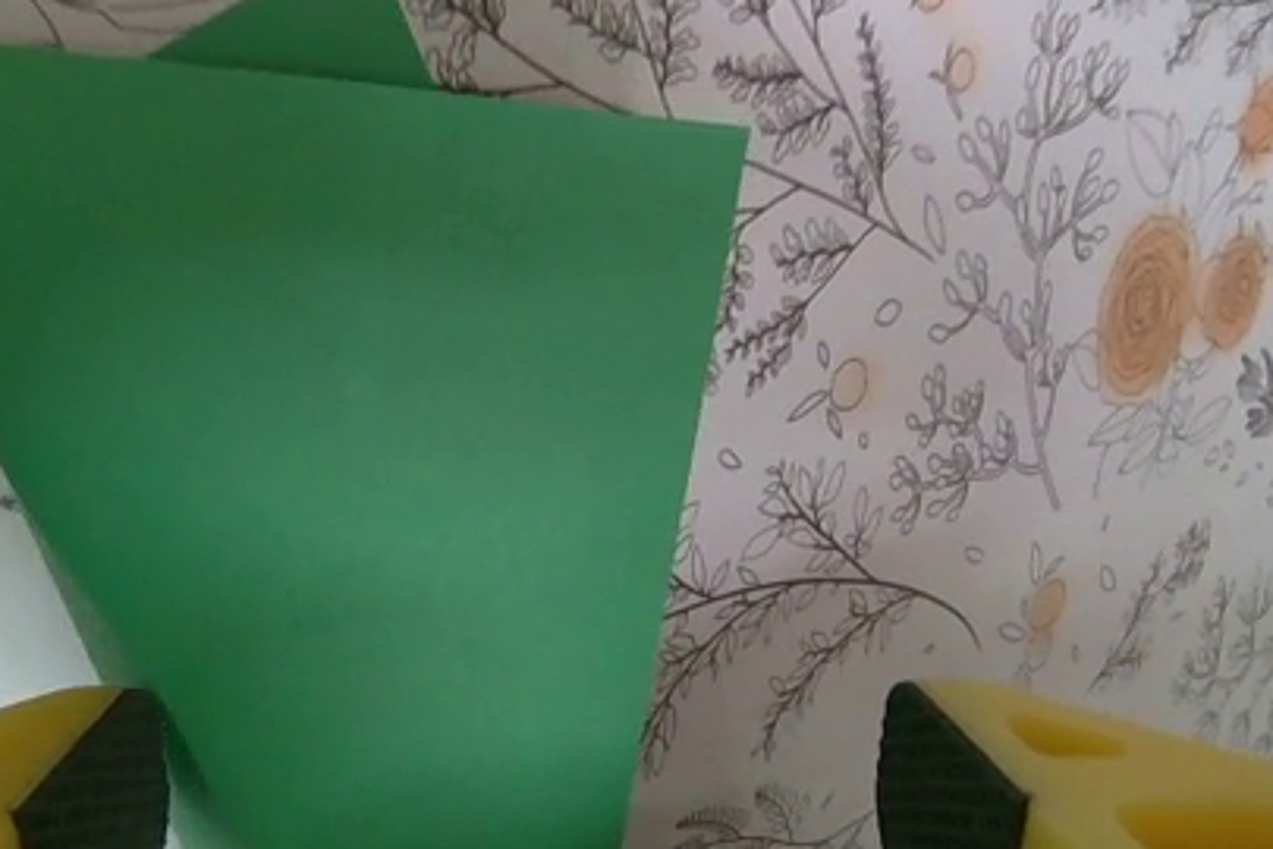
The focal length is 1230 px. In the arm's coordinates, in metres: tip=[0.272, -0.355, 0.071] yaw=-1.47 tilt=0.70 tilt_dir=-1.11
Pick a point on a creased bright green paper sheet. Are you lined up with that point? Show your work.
Creased bright green paper sheet: at (331, 363)
Going straight down, the gripper lands at: (248, 543)
Error right in the picture ≈ 0.011 m
Error up in the picture ≈ 0.018 m
Picture right, in the arm's axes = (cos(yaw), sin(yaw)) = (cos(-1.47), sin(-1.47)) = (0.101, -0.995)
Picture up, in the arm's axes = (-sin(yaw), cos(yaw)) = (0.995, 0.101)
Move = error right · picture right + error up · picture up = 0.011 · (0.101, -0.995) + 0.018 · (0.995, 0.101) = (0.019, -0.009) m
Goal = tip + move = (0.272, -0.355) + (0.019, -0.009) = (0.291, -0.364) m
Distance to move = √(0.019² + (-0.009)²) = 0.021 m
Lined up (within 0.02 m)? 0.021 ≥ 0.02, so no
